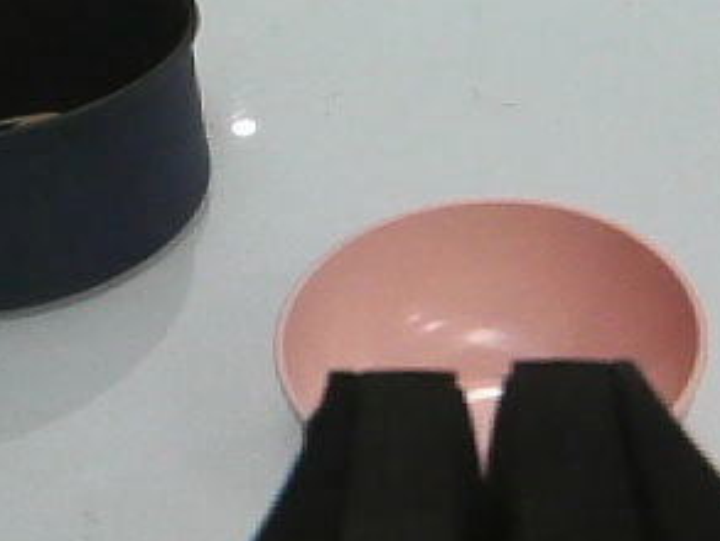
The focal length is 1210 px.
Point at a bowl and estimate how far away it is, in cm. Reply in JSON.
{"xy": [470, 288], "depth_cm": 43.8}
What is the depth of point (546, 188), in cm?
54.4
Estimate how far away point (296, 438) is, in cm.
41.5
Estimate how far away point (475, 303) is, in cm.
43.8
